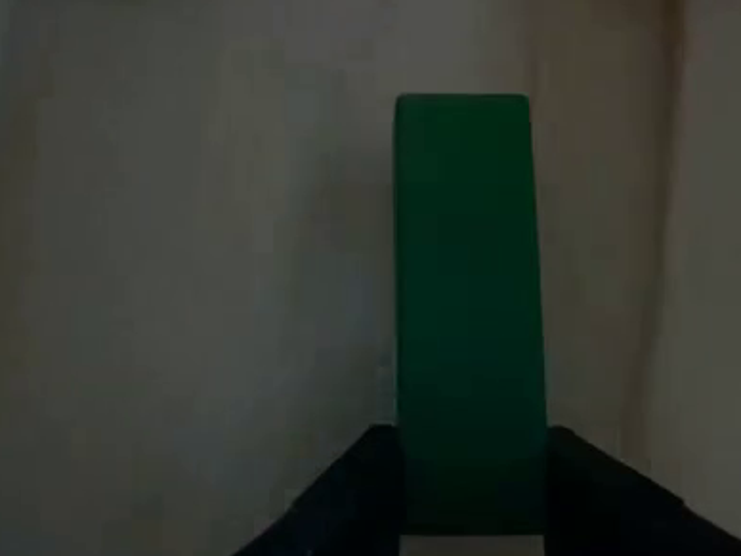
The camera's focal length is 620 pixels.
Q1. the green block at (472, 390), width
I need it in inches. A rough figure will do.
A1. A grasp on the green block at (472, 390) requires a jaw opening of about 1 inch.

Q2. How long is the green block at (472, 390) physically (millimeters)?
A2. The maximum extent of the green block at (472, 390) is roughly 70 millimeters.

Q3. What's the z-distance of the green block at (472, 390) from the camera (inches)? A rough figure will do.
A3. The green block at (472, 390) has a depth from the camera of 4 inches.

